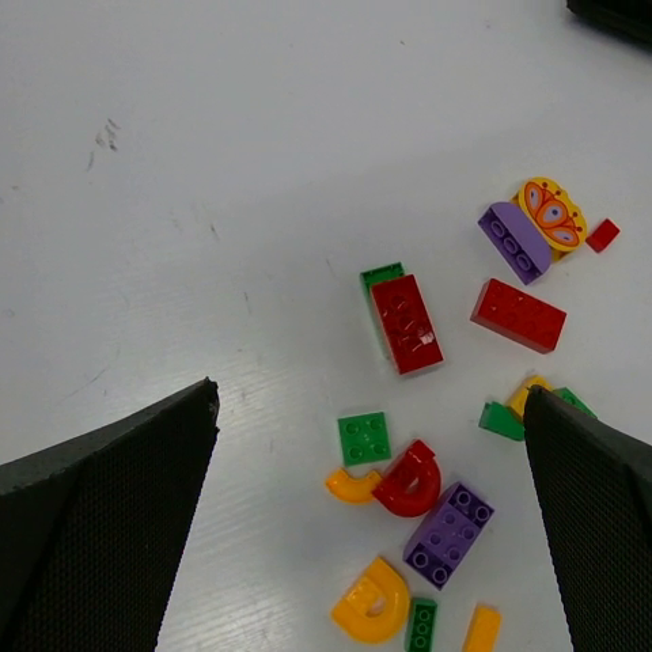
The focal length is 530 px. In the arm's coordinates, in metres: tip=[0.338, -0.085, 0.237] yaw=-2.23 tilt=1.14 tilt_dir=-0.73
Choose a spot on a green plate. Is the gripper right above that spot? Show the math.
Green plate: at (364, 438)
Where the gripper would land: (331, 434)
Gap right in the picture ≈ 0.021 m
Gap up in the picture ≈ -0.003 m
Picture right, in the arm's axes = (cos(yaw), sin(yaw)) = (cos(-2.23), sin(-2.23)) = (-0.612, -0.790)
Picture up, in the arm's axes = (-sin(yaw), cos(yaw)) = (0.790, -0.612)
Move = gap right * picture right + gap up * picture up = 0.021 * (-0.612, -0.790) + (-0.003) * (0.790, -0.612) = (-0.015, -0.015) m
Goal = tip + move = (0.338, -0.085) + (-0.015, -0.015) = (0.323, -0.100) m
Length of the move = sqrt((-0.015)^2 + (-0.015)^2) = 0.021 m
Lined up (within 0.02 m)? 0.021 >= 0.02, so no
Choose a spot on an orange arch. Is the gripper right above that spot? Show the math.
Orange arch: at (374, 601)
Where the gripper would land: (331, 434)
Gap right in the picture ≈ 0.032 m
Gap up in the picture ≈ -0.107 m
Picture right, in the arm's axes = (cos(yaw), sin(yaw)) = (cos(-2.23), sin(-2.23)) = (-0.612, -0.790)
Picture up, in the arm's axes = (-sin(yaw), cos(yaw)) = (0.790, -0.612)
Move = gap right * picture right + gap up * picture up = 0.032 * (-0.612, -0.790) + (-0.107) * (0.790, -0.612) = (-0.104, 0.040) m
Goal = tip + move = (0.338, -0.085) + (-0.104, 0.040) = (0.234, -0.045) m
Length of the move = sqrt((-0.104)^2 + 0.040^2) = 0.111 m
Lined up (within 0.02 m)? 0.111 >= 0.02, so no
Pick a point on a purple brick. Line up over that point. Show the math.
Purple brick: at (450, 534)
Where the gripper would land: (331, 434)
Gap right in the picture ≈ 0.080 m
Gap up in the picture ≈ -0.064 m
Picture right, in the arm's axes = (cos(yaw), sin(yaw)) = (cos(-2.23), sin(-2.23)) = (-0.612, -0.790)
Picture up, in the arm's axes = (-sin(yaw), cos(yaw)) = (0.790, -0.612)
Move = gap right * picture right + gap up * picture up = 0.080 * (-0.612, -0.790) + (-0.064) * (0.790, -0.612) = (-0.100, -0.024) m
Goal = tip + move = (0.338, -0.085) + (-0.100, -0.024) = (0.238, -0.109) m
Length of the move = sqrt((-0.100)^2 + (-0.024)^2) = 0.103 m
Lined up before moving (within 0.02 m)? 0.103 >= 0.02, so no
